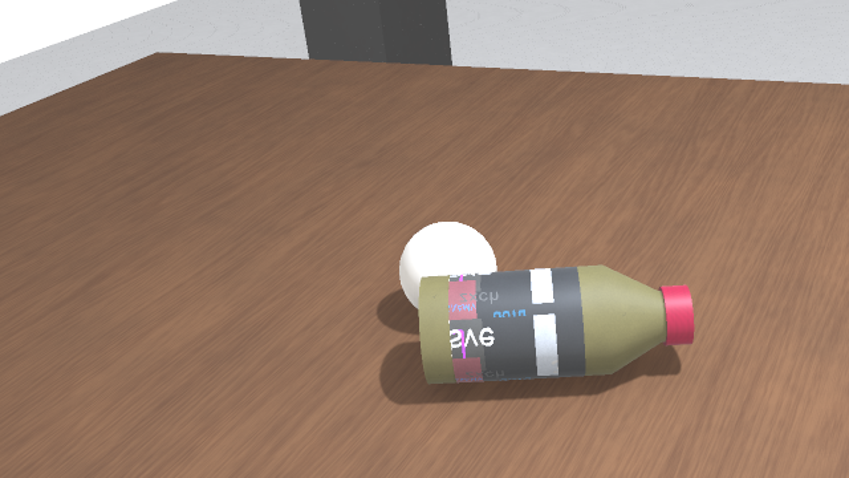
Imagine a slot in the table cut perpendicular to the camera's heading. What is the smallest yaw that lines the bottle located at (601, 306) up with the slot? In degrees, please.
4

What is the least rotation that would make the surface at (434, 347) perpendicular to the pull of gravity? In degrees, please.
76

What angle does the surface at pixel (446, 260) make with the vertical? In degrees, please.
39

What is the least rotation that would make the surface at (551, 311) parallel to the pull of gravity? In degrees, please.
43

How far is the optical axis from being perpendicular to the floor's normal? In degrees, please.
26

